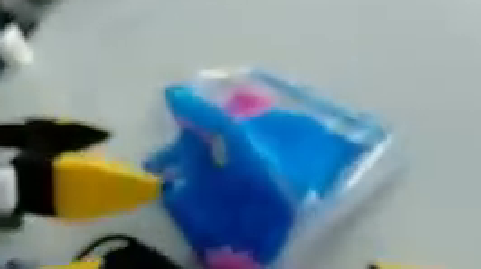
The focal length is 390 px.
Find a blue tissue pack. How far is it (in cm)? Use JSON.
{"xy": [268, 163], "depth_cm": 16.5}
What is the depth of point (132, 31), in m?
0.50
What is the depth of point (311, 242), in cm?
16.4
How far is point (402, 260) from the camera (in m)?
0.14
